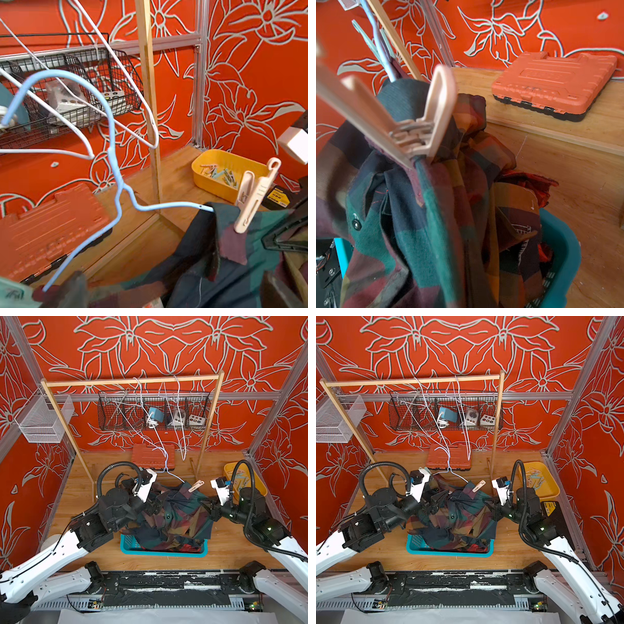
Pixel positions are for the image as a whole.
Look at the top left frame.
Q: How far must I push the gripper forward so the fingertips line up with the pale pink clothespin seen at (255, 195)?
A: 4.2 inches
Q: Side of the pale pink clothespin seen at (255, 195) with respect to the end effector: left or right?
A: right
